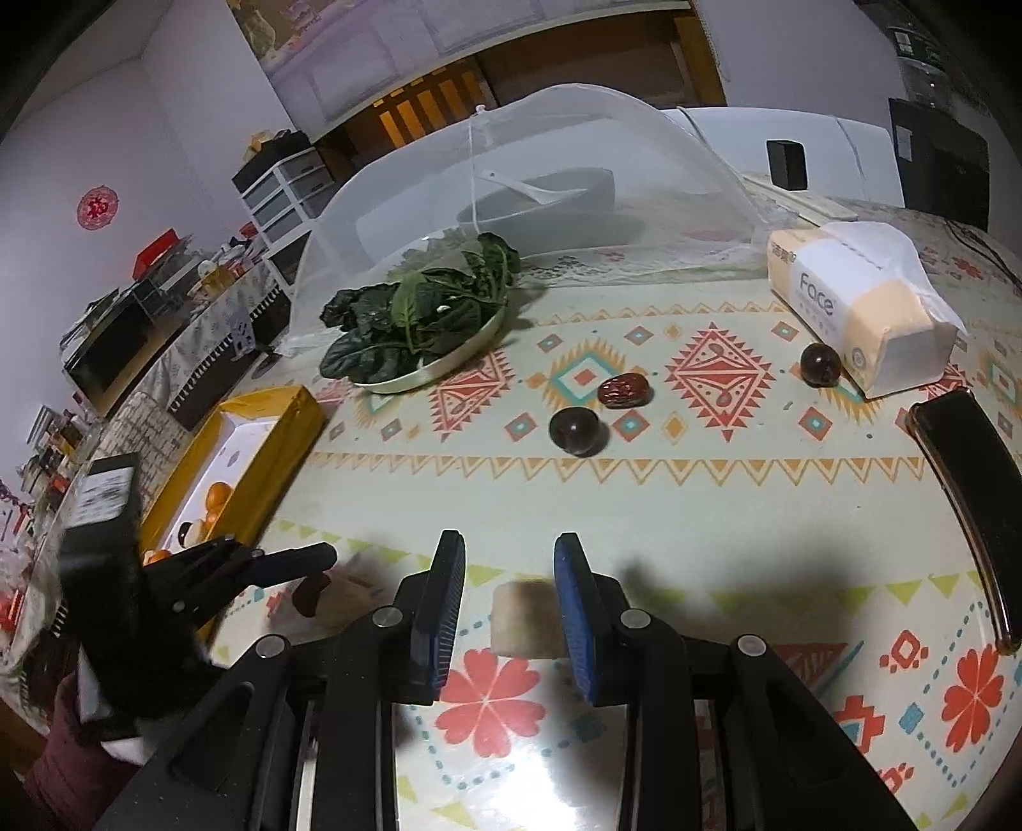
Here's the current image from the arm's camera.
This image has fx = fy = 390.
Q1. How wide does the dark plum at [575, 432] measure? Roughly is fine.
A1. 3 centimeters or so.

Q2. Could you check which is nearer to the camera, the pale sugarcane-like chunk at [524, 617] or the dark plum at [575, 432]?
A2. The pale sugarcane-like chunk, it seems.

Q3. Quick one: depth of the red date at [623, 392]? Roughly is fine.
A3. Maybe 22 centimeters.

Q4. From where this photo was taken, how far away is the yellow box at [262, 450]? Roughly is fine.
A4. About 29 centimeters.

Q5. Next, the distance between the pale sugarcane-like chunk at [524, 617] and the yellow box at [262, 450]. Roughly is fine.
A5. I get 28 centimeters.

